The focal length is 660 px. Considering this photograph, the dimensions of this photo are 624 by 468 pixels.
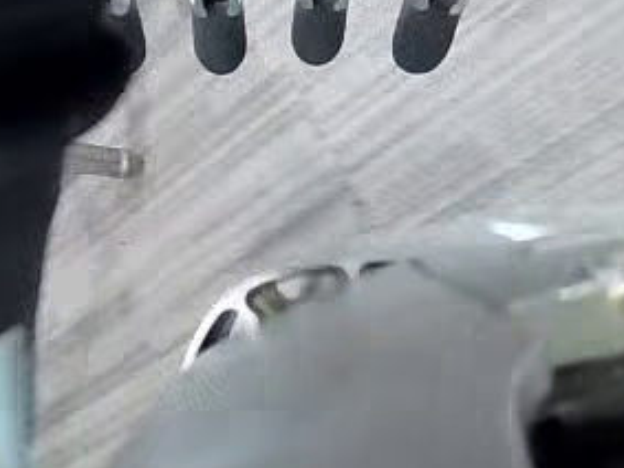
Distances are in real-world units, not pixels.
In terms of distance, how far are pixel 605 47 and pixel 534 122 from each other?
0.268ft

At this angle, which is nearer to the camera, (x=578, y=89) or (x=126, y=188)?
(x=578, y=89)

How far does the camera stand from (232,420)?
5.37 inches

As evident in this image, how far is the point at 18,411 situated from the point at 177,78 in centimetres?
73.9

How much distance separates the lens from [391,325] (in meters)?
0.17

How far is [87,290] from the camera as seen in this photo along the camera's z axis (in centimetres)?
82.5

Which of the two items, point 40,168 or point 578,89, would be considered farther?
point 578,89

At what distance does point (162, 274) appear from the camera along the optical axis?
78.1cm

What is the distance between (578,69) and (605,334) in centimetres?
46.8

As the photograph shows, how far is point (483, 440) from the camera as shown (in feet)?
0.43

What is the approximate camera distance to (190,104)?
2.502 ft

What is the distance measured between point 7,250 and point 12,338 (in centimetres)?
1.2

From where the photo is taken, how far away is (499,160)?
63.3 centimetres

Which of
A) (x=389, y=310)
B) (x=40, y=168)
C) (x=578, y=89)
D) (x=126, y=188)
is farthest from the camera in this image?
(x=126, y=188)

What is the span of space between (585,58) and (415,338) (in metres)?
0.52

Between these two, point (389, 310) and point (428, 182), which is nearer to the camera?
point (389, 310)

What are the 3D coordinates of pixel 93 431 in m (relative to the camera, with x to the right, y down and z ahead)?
(-0.275, 0.248, 0.826)

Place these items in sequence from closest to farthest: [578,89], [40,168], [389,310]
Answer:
[40,168], [389,310], [578,89]

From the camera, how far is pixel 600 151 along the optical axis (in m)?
0.60

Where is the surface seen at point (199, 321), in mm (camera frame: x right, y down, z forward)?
(-130, 100, 763)

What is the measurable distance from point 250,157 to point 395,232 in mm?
180

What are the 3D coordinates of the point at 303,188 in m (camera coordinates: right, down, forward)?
(-0.011, -0.049, 0.709)

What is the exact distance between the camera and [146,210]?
2.586 feet
